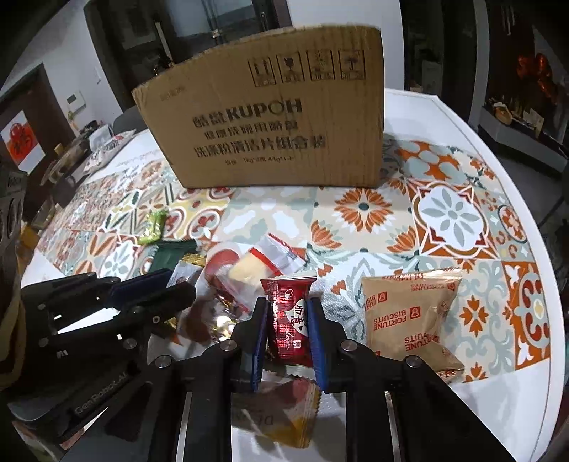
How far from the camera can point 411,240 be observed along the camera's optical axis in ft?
0.52

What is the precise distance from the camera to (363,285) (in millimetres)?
135

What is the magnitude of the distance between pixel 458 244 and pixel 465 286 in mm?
40

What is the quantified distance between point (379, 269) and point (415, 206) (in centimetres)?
7.9

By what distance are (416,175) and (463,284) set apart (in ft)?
0.42

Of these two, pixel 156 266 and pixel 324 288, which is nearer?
pixel 324 288

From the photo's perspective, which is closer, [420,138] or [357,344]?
[357,344]

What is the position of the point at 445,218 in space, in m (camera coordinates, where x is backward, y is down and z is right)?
(-0.163, -0.025, 0.145)

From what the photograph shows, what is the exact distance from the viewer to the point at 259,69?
4.68 inches

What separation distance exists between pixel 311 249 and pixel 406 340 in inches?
4.02

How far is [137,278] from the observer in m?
0.12

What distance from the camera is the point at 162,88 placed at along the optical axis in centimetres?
13.4

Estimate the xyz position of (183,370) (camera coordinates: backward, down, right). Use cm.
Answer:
(-6.1, 4.4, -3.7)

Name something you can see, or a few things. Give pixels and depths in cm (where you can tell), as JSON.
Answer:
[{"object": "round table", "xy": [470, 134]}, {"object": "red foil-wrapped candy", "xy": [290, 320], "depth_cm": 10.6}]

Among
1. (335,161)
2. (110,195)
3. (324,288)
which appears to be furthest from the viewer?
(110,195)

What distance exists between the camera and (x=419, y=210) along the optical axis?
0.569 ft

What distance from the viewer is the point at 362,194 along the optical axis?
0.20m

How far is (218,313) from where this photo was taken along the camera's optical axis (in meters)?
0.15
